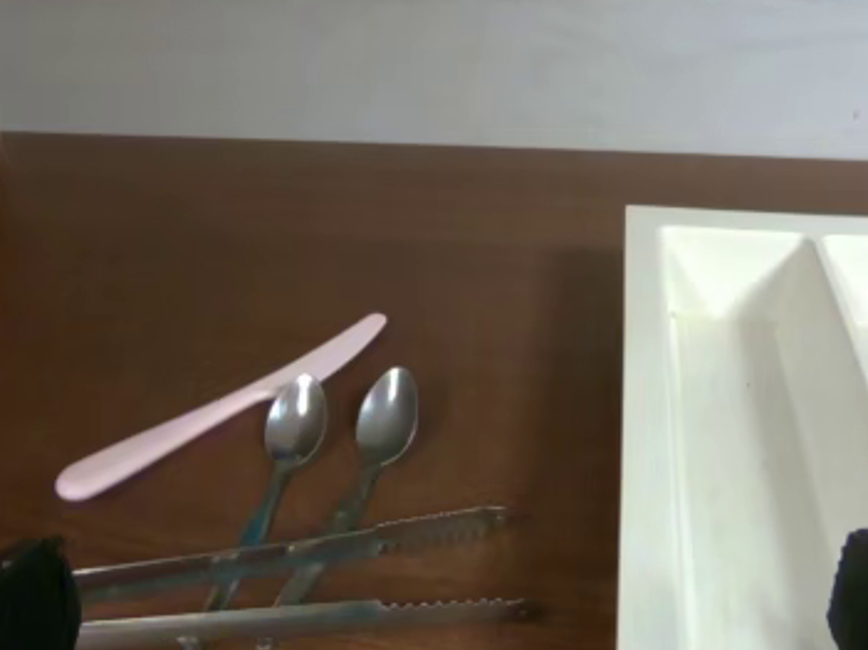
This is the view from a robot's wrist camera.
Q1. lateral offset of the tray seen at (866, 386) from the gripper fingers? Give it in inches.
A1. Right by 6 in

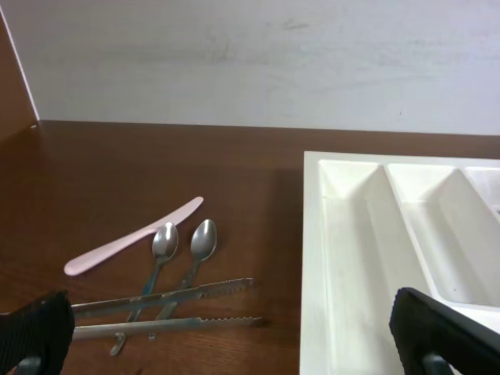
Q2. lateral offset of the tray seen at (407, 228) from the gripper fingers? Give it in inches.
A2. Right by 6 in

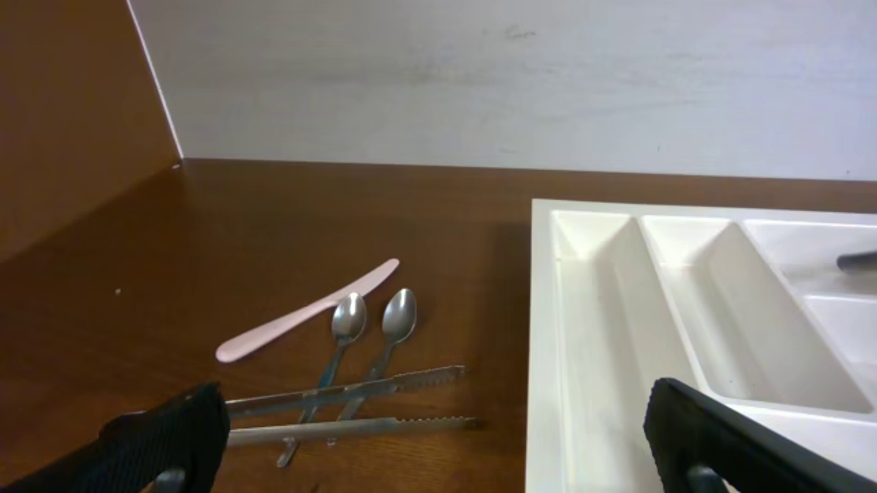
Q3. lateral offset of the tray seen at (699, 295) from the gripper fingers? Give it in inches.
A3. Right by 9 in

